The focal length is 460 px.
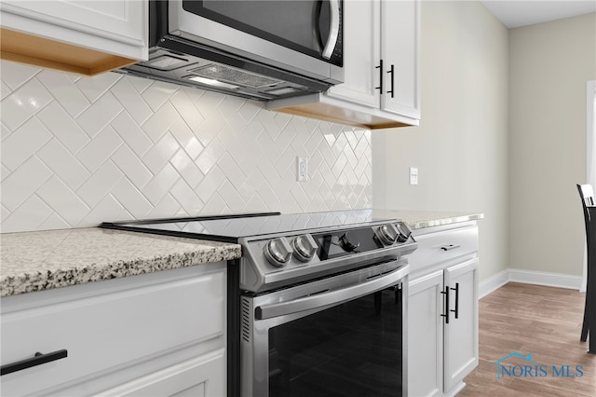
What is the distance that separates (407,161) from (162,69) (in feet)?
6.68

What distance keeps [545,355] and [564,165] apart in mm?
2607

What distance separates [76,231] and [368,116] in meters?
1.40

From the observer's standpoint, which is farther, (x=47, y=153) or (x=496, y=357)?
(x=496, y=357)

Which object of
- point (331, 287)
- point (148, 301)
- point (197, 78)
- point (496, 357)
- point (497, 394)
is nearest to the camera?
point (148, 301)

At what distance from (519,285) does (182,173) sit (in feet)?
14.2

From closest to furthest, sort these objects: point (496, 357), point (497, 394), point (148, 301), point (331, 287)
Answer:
1. point (148, 301)
2. point (331, 287)
3. point (497, 394)
4. point (496, 357)

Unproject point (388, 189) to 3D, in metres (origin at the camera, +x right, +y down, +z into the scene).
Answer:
(0.58, -0.06, 2.93)

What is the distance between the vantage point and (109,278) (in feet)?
2.72

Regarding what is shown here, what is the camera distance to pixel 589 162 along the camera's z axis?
457 cm

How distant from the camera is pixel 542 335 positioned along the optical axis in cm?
323

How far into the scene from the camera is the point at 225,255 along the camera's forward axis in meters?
1.03

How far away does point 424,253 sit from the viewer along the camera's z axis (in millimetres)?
1890

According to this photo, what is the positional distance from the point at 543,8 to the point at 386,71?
3.30 m

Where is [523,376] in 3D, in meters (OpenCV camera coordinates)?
(1.28, 1.00, 2.59)

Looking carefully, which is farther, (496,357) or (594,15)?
(594,15)

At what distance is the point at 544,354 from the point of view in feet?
9.45

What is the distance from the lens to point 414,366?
186cm

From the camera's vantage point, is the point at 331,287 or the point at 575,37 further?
the point at 575,37

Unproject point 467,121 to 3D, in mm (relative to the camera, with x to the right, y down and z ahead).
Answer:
(1524, -689, 4105)

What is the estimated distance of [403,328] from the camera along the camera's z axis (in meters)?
1.69

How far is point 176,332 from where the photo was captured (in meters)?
0.96

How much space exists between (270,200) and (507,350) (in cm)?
198
